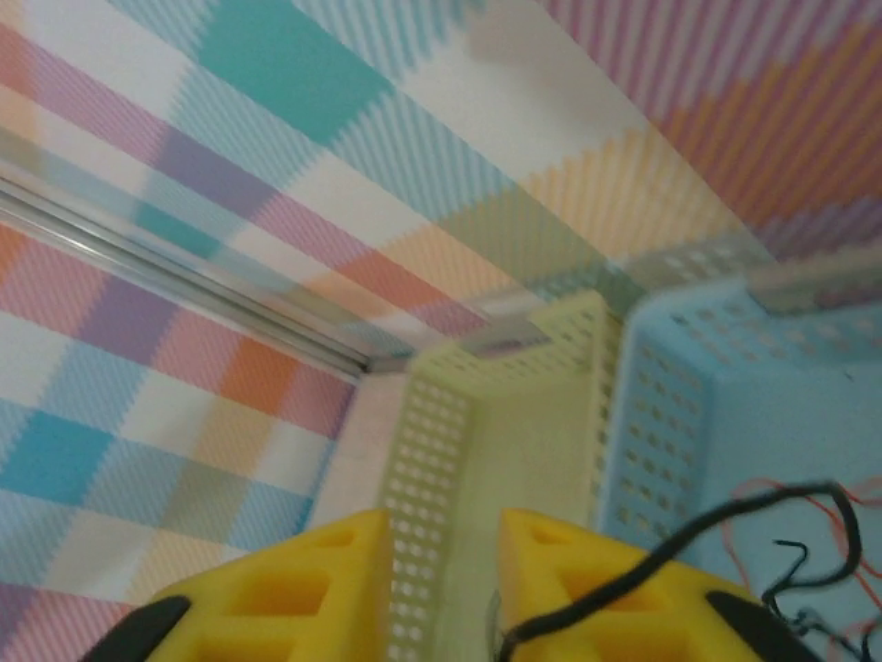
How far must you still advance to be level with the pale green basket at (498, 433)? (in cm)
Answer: 32.0 centimetres
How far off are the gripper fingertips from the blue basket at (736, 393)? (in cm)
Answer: 28.8 centimetres
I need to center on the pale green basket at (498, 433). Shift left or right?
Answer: Right
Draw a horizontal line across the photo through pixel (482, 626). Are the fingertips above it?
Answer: Yes
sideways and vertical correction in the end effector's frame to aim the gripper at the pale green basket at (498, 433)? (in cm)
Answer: Right 5.3 centimetres, down 21.6 centimetres
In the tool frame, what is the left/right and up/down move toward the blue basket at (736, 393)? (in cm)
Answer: Right 17.7 centimetres, down 10.1 centimetres
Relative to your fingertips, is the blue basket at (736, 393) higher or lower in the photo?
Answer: Higher
